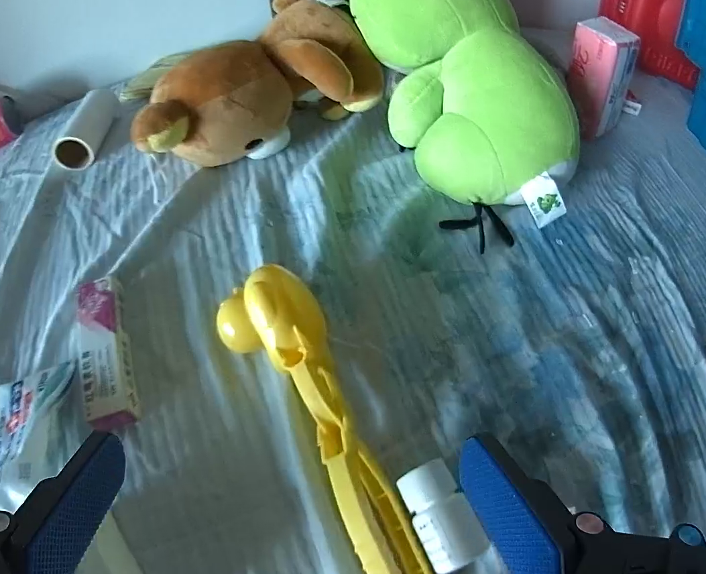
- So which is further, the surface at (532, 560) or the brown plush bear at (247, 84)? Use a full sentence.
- Ranking the surface at (532, 560) and the brown plush bear at (247, 84) by depth, the farther comes out as the brown plush bear at (247, 84).
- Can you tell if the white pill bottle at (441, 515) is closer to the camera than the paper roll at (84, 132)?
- yes
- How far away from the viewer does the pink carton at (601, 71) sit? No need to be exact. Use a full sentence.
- The pink carton at (601, 71) lies at roughly 29 centimetres from the camera.
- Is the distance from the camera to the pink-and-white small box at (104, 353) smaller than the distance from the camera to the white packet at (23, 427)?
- no
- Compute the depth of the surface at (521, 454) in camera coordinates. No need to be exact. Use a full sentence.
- The surface at (521, 454) has a depth from the camera of 19 centimetres.
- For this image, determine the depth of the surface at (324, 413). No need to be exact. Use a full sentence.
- Relative to the camera, the surface at (324, 413) sits at a depth of 17 centimetres.
